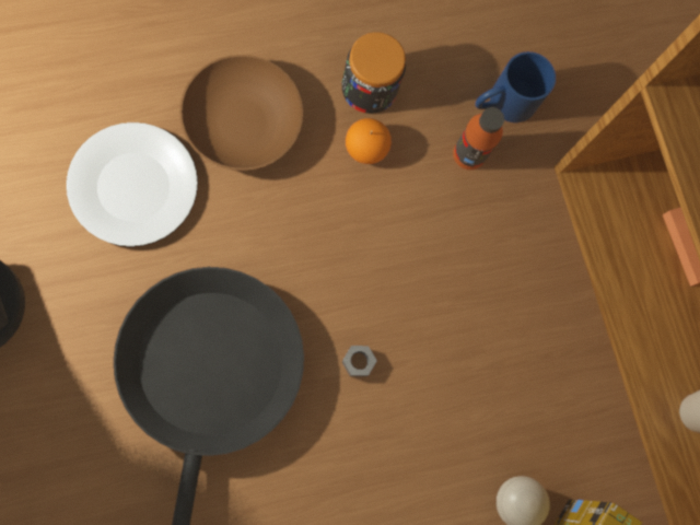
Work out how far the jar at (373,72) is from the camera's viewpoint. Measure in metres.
I'd estimate 1.24 m.
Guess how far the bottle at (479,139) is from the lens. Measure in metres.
That's 1.24 m.
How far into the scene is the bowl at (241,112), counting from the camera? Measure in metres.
Somewhere near 1.32 m.
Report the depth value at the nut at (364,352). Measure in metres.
About 1.25 m.
